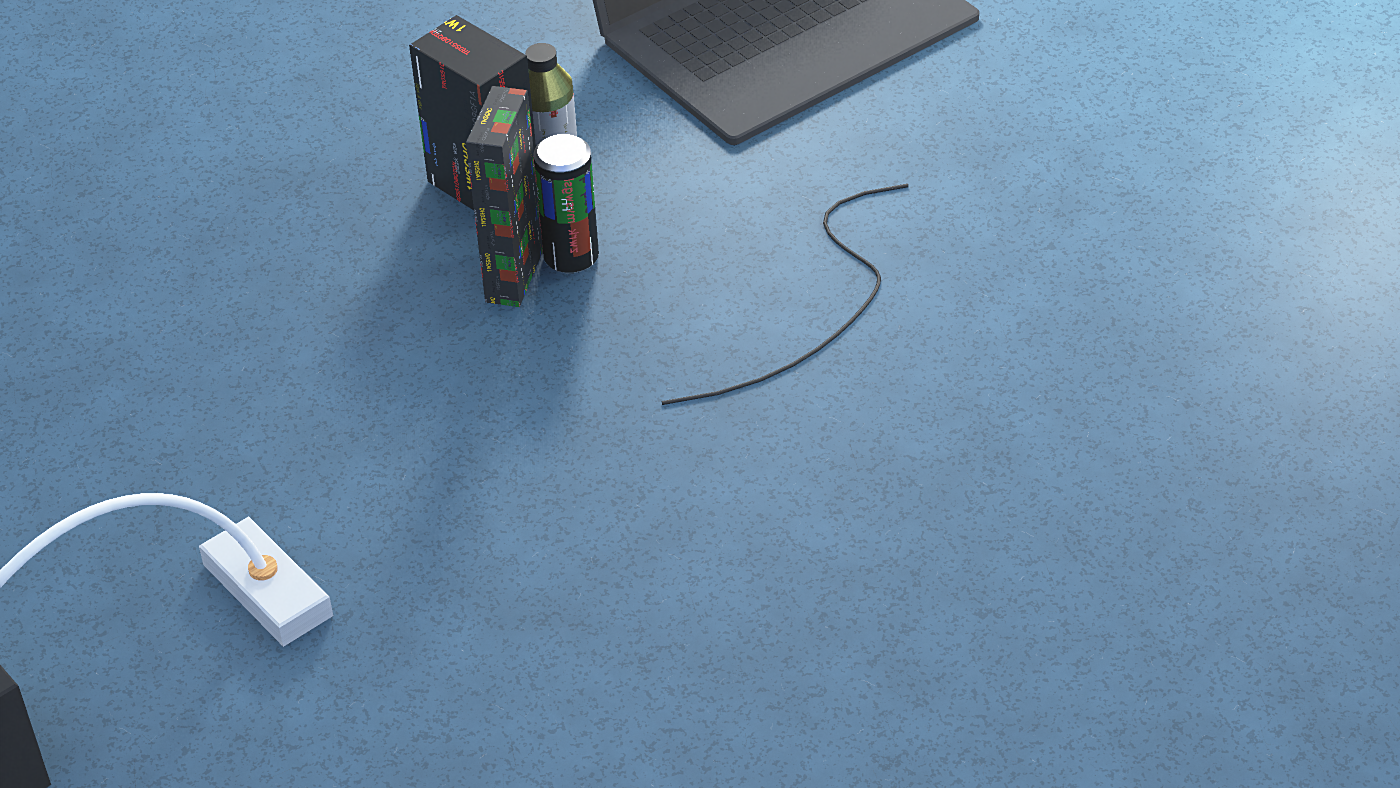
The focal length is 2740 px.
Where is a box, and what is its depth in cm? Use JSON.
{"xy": [505, 195], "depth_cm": 248.2}
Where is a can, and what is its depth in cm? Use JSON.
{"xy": [566, 203], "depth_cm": 254.4}
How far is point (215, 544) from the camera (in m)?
2.341
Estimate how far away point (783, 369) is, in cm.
250.5
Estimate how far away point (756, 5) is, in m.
2.878
